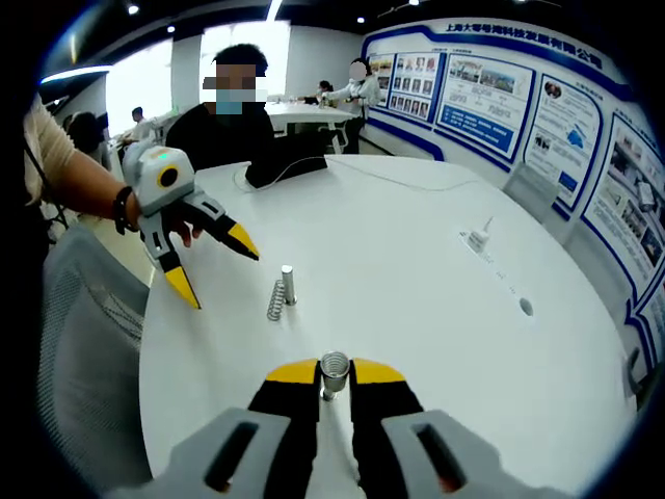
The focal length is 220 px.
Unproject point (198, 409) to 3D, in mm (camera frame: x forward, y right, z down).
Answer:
(147, -137, 152)

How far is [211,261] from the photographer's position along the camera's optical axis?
294 millimetres

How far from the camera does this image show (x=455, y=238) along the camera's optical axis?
404 millimetres

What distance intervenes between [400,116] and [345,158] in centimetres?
291.0

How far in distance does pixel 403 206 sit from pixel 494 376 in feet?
1.273

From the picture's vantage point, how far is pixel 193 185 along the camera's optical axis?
21.8 centimetres

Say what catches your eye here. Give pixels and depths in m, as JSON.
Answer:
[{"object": "spring", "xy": [333, 364], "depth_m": 0.121}]

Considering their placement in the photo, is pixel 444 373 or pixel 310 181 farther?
pixel 310 181

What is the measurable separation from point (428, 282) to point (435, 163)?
2.392ft

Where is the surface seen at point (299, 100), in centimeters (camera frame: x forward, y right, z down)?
(281.8, -58.1, -251.2)

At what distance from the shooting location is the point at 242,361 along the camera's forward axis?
0.197m

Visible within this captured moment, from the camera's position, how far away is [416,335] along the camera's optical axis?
0.794ft

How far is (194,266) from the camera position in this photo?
11.11 inches

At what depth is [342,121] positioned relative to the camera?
1779 mm

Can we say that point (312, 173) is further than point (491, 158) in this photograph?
No

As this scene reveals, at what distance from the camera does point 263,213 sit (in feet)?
1.298

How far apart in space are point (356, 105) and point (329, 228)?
223.0 centimetres

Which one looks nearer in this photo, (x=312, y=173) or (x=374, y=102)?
(x=312, y=173)
